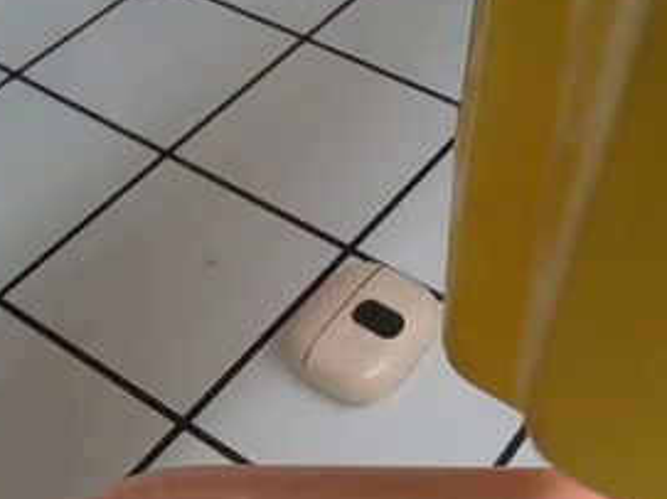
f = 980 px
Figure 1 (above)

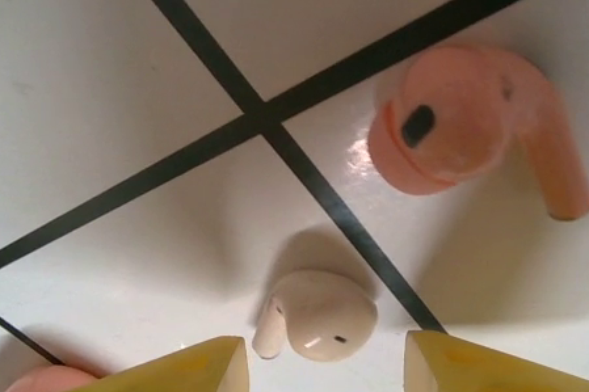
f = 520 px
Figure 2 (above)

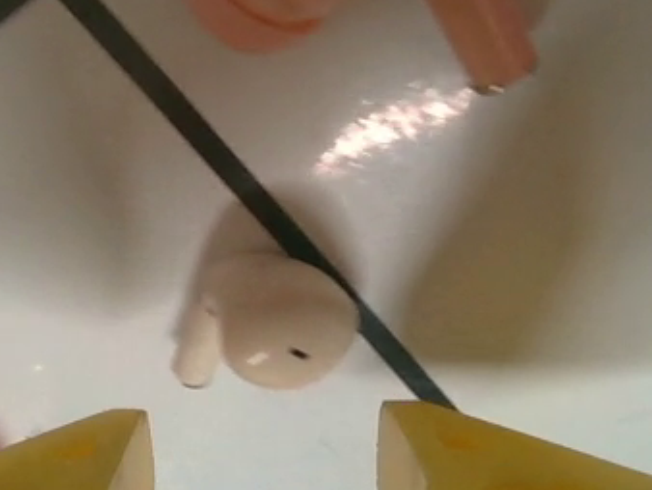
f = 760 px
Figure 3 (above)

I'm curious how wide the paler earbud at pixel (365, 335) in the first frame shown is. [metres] 0.044m
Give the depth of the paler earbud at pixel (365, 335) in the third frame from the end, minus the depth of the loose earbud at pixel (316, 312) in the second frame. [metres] 0.247m
